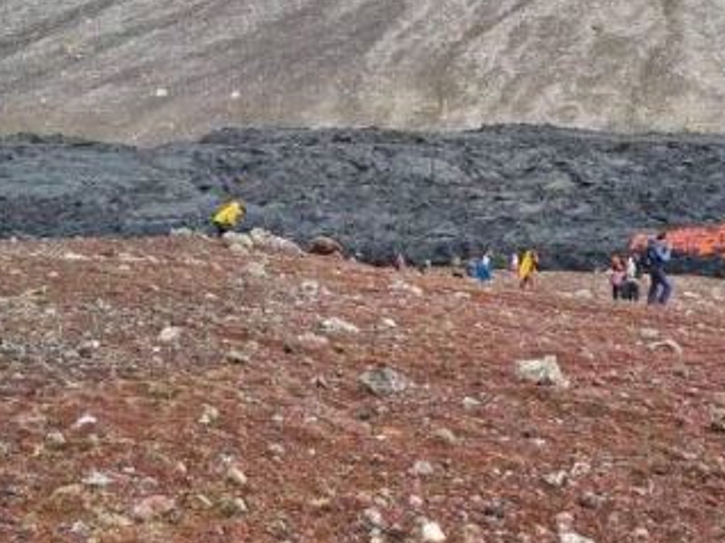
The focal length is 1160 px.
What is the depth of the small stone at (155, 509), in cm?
807.0
